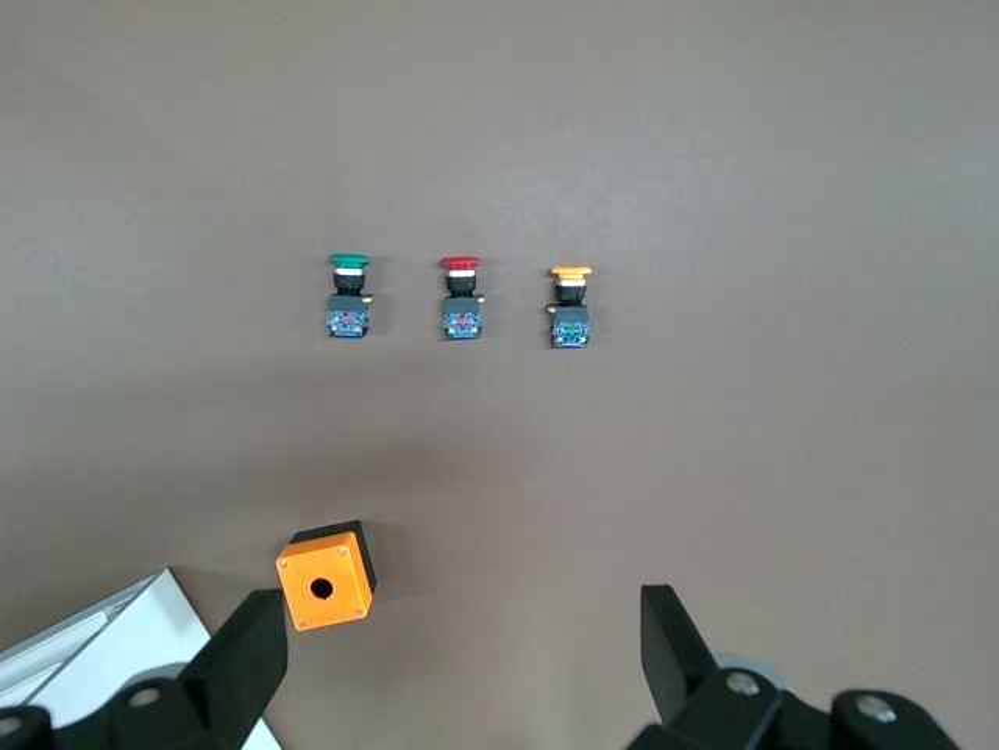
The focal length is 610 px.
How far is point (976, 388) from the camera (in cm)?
63.0
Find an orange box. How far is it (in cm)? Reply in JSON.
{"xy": [323, 566], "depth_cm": 57.6}
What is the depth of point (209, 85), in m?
0.558
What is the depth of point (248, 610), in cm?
13.7
